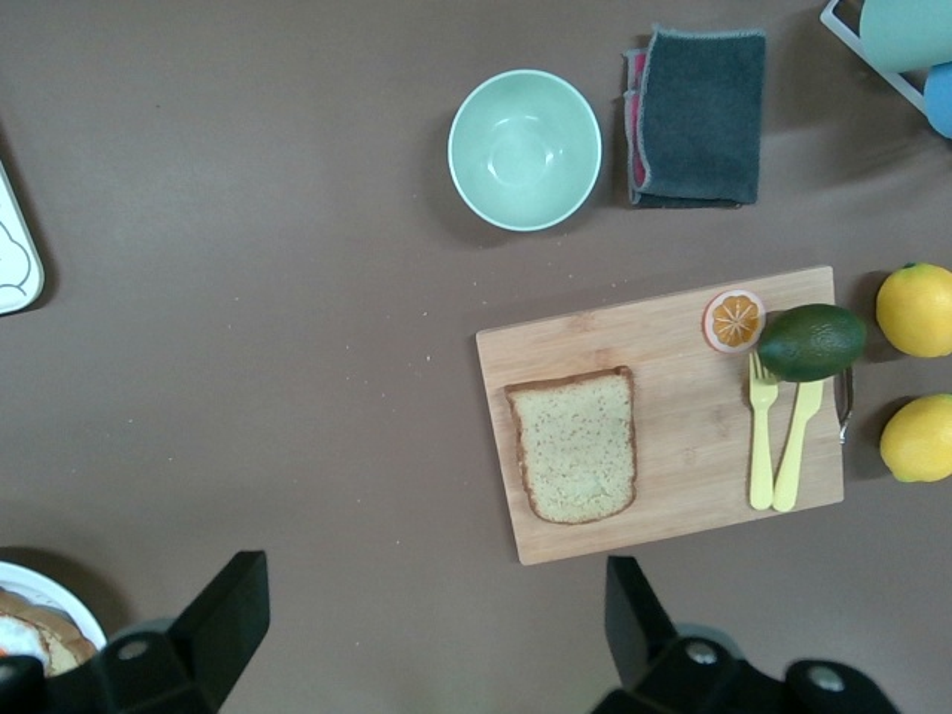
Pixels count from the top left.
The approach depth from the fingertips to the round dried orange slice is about 35.8 cm.
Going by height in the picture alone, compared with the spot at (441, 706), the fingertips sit higher.
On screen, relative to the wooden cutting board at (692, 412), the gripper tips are lower.
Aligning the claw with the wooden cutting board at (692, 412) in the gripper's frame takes 21.4 cm to the right and 3.4 cm down.
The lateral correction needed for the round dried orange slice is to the right.
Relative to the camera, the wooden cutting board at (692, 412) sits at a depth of 54.0 cm.
